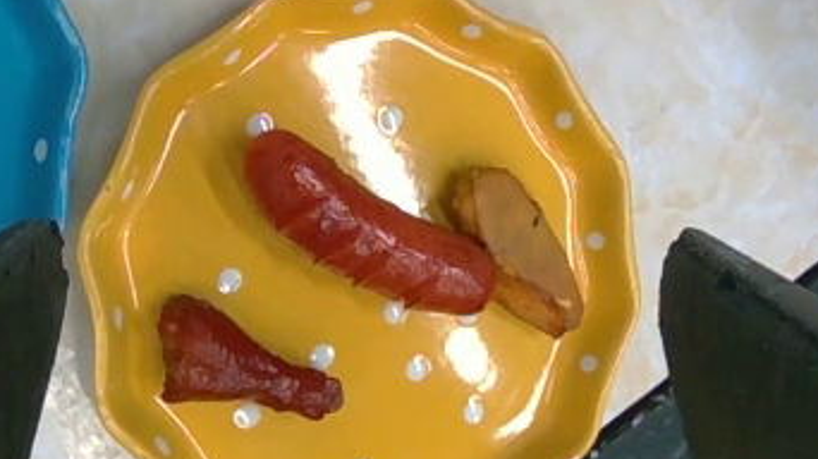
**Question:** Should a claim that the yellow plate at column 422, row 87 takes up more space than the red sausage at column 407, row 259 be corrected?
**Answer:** no

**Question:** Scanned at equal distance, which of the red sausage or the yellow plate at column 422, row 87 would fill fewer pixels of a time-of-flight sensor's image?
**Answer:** the red sausage

